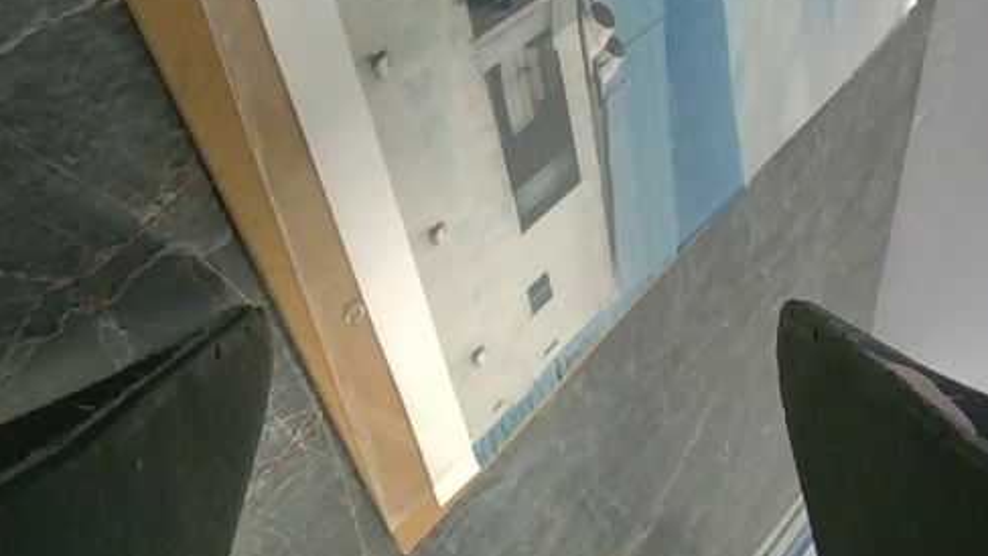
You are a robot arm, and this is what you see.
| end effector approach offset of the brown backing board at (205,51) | 1in |
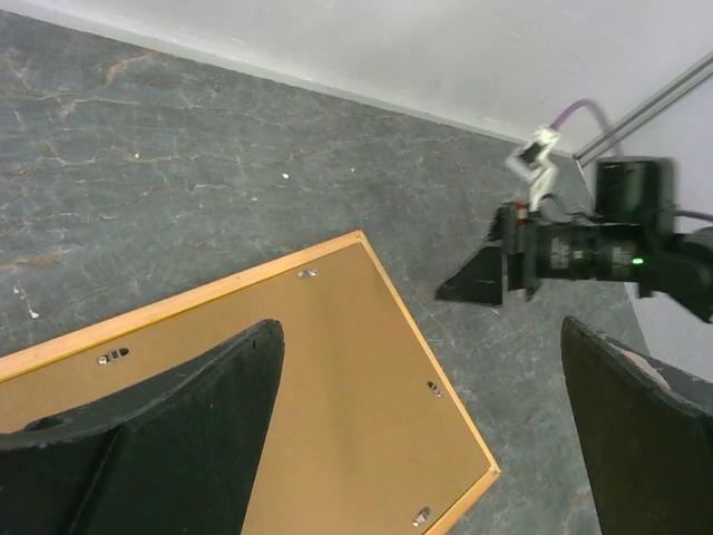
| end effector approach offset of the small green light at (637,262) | 8in |
